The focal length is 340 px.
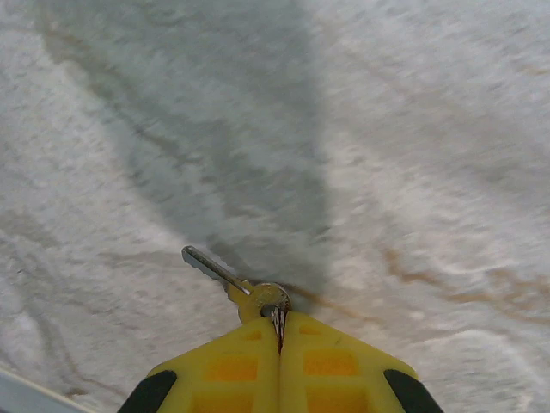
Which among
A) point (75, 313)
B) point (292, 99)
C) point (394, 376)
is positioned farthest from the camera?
point (75, 313)

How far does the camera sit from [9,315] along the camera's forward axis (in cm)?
11.5

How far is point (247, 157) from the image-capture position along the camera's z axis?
0.303ft

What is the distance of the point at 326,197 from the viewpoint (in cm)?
8.9

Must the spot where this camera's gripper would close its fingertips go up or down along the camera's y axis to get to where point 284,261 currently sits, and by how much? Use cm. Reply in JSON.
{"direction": "up", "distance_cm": 2.0}

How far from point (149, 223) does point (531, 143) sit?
0.338ft

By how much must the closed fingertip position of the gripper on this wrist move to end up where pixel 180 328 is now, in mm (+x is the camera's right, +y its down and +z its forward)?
(-30, 2, 9)

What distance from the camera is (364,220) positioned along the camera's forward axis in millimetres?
88

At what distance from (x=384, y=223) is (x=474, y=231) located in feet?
0.072

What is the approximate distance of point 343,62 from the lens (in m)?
0.085

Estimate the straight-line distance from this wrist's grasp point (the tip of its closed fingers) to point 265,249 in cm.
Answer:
2.4

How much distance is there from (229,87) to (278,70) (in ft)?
0.046

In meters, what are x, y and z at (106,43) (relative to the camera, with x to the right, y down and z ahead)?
(-0.049, -0.047, 0.096)

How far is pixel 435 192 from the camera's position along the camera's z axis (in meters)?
0.084

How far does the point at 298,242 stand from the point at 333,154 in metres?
0.025

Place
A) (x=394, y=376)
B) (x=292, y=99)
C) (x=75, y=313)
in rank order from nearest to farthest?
(x=394, y=376) → (x=292, y=99) → (x=75, y=313)

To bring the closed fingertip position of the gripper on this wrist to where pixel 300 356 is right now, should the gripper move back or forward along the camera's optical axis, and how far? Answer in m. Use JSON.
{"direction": "back", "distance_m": 0.023}

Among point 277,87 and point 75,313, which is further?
point 75,313

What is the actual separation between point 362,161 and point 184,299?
2.58 inches

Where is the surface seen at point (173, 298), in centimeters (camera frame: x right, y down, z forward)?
(-3.1, 2.8, 10.2)

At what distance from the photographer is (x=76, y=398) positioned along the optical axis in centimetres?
11.3

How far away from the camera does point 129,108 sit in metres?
0.097

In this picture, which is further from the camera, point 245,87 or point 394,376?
point 245,87

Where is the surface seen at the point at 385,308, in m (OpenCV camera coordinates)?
(0.029, 0.027, 0.090)

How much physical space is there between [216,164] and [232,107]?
0.016 meters

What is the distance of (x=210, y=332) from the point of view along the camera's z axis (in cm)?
10.0
